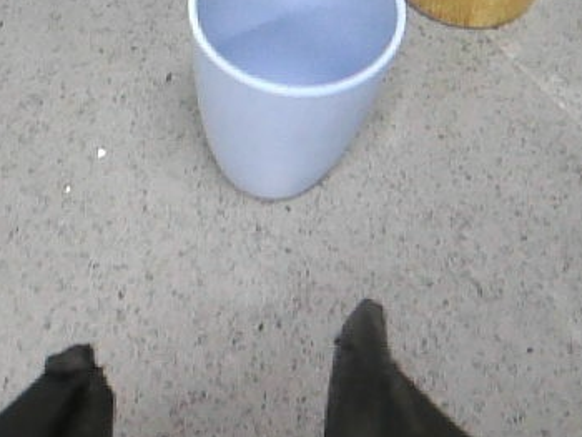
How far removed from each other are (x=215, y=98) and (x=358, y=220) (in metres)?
0.11

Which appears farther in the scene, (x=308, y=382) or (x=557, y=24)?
(x=557, y=24)

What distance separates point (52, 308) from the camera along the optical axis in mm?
345

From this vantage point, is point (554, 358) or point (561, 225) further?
point (561, 225)

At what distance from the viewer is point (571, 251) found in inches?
15.06

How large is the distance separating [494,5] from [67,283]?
25.2 centimetres

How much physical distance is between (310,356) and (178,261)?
2.81 inches

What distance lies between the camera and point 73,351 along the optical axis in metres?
0.11

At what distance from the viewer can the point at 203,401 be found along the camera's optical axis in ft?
1.10

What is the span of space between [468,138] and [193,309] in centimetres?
16.0

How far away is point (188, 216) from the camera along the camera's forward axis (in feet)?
1.22

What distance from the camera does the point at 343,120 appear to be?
306mm

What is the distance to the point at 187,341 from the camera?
0.34 metres

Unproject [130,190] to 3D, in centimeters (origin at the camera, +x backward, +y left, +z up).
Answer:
(-37.4, 7.5, 1.3)

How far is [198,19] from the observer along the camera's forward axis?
298 mm

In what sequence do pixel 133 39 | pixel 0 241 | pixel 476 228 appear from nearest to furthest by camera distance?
pixel 0 241
pixel 476 228
pixel 133 39

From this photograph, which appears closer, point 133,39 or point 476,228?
point 476,228

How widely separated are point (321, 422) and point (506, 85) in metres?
0.20

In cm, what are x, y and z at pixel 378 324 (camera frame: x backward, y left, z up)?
(-12.3, -1.3, -1.6)

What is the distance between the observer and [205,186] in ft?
1.24

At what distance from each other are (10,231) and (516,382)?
0.751 ft

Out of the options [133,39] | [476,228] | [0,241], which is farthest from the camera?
[133,39]

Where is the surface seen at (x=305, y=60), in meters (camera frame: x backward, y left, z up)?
(-0.366, -0.006, 0.071)
